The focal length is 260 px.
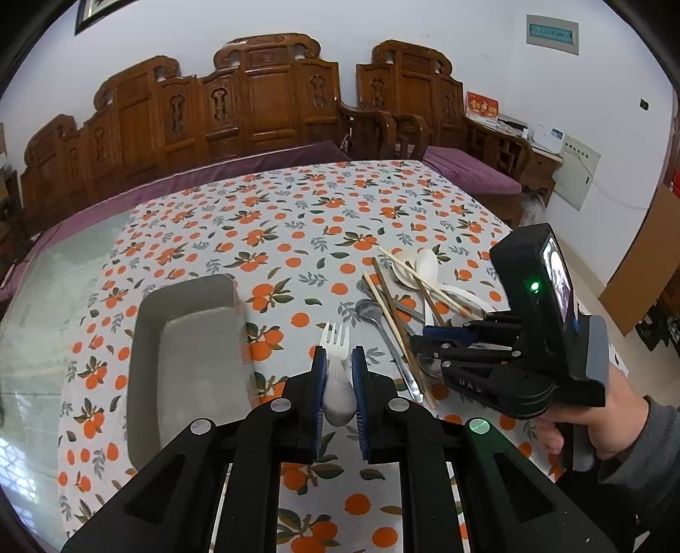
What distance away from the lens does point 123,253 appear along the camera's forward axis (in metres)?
0.39

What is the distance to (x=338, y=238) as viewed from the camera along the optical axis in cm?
41.1

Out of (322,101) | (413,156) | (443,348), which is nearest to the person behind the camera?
(443,348)

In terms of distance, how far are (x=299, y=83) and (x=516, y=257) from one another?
1.34 meters

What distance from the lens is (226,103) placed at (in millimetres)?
928

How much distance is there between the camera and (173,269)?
0.35 m

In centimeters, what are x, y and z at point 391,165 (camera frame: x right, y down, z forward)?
(14.9, -35.3, 67.9)

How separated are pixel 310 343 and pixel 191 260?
247 mm

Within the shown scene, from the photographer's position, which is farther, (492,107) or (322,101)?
(492,107)

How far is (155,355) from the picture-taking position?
241mm

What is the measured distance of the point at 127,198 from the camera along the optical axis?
85.2 cm

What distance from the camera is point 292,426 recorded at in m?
0.07

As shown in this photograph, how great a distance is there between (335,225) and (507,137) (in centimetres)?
124.9

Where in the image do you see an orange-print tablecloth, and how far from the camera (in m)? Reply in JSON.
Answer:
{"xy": [297, 220], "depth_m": 0.448}

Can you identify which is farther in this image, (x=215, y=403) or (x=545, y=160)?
(x=545, y=160)

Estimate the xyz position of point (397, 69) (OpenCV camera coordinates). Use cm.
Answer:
(31.5, -119.8, 102.8)

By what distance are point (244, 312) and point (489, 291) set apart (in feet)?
1.11

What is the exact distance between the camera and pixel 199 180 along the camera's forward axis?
894mm
